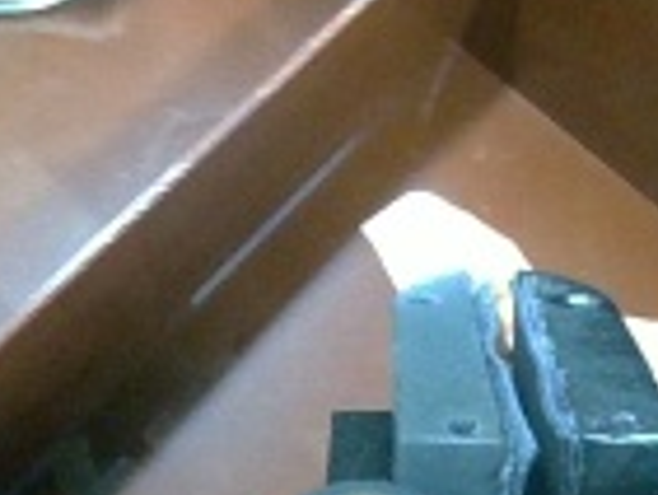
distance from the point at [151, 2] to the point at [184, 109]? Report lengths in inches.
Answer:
0.9 inches.
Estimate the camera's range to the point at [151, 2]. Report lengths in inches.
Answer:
7.4 inches.
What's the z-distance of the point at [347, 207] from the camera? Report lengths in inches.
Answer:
6.9 inches.
